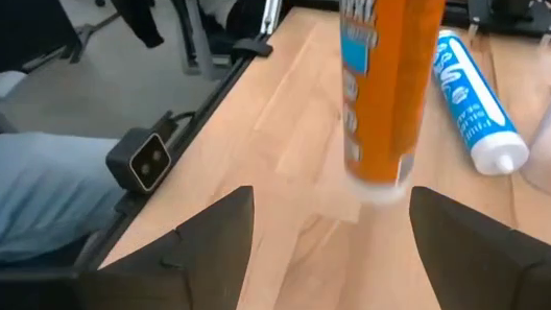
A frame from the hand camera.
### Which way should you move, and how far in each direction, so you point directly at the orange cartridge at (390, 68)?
3.4 centimetres right, 3.1 centimetres up.

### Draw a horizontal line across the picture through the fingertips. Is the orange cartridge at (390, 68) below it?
No.

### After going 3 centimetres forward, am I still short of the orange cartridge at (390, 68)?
Yes.

